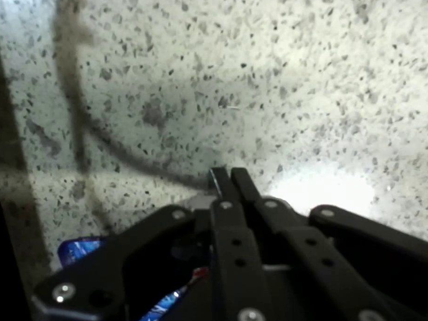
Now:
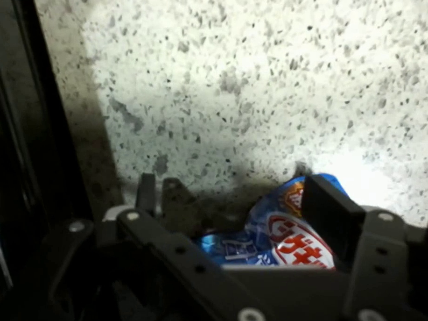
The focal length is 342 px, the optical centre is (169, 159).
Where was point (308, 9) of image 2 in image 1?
[243, 45]
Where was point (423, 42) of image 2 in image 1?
[368, 90]
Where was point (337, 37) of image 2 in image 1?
[273, 78]
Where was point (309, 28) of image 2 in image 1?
[242, 65]
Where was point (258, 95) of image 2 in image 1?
[183, 130]
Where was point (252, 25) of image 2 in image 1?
[180, 57]
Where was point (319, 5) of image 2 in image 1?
[256, 42]
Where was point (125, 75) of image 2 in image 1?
[43, 98]
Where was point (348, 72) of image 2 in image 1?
[282, 115]
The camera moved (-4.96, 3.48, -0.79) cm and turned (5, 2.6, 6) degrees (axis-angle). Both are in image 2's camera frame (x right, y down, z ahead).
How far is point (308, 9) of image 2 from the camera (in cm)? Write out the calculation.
In image 1: (243, 45)
Lens distortion: small
Without the rotation = (243, 45) rotated by (-5, -2.6, -6) degrees = (215, 72)
Shift in x = 215 − 308 = -93 px
Pixels from centre = 215 − 169 = 46 px
Depth = (focal length × move right − pixels from centre × move ahead) ÷ shift = (342 × (-4.96) − 46 × (-0.79)) ÷ (-93) = (-1696.32 − (-36.34)) ÷ (-93) = -1659.98 ÷ (-93) = 17.8 cm
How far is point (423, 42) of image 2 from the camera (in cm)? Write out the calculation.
In image 1: (368, 90)
Lens distortion: small
Without the rotation = (368, 90) rotated by (-5, -2.6, -6) degrees = (338, 103)
Shift in x = 338 − 423 = -85 px
Pixels from centre = 338 − 169 = 169 px
Depth = (focal length × move right − pixels from centre × move ahead) ÷ shift = (342 × (-4.96) − 169 × (-0.79)) ÷ (-85) = (-1696.32 − (-133.51)) ÷ (-85) = -1562.81 ÷ (-85) = 18.4 cm
